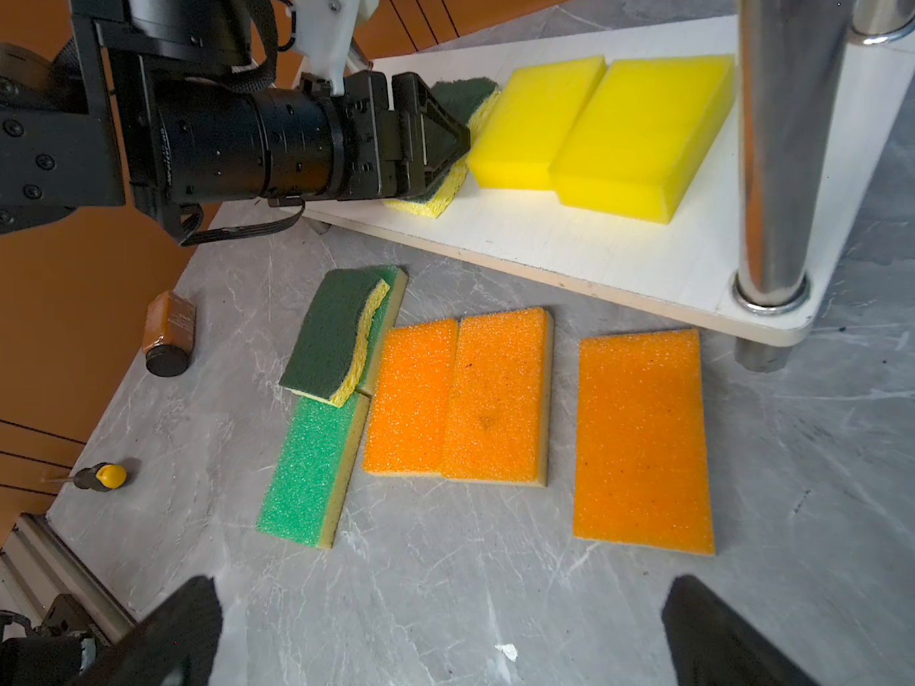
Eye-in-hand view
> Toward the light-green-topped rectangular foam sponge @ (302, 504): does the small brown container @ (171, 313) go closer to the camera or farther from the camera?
Closer.
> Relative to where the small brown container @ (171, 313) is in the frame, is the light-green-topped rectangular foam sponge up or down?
Down.
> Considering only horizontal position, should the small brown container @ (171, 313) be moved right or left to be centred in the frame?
Right.
